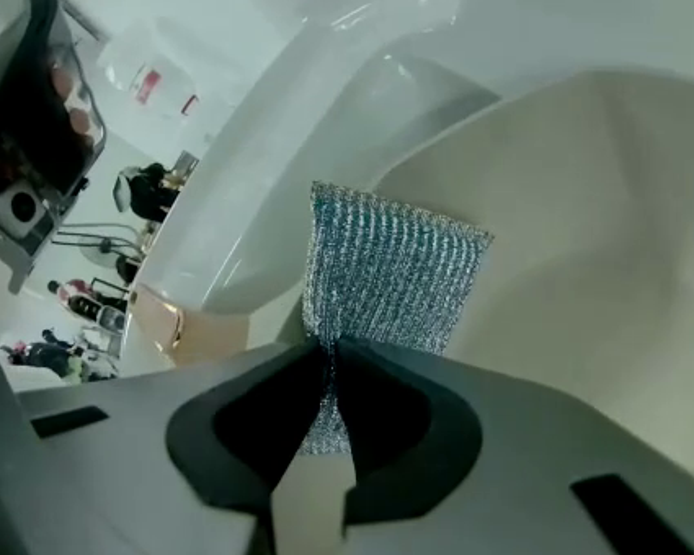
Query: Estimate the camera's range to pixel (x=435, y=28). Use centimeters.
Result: 10.5
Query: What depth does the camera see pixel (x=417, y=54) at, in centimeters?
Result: 12.8
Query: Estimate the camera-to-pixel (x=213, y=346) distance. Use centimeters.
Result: 13.3
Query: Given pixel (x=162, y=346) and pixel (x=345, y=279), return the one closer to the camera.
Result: pixel (x=345, y=279)
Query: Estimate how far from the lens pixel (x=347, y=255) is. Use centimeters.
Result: 10.9
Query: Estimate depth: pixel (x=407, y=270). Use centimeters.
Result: 11.2
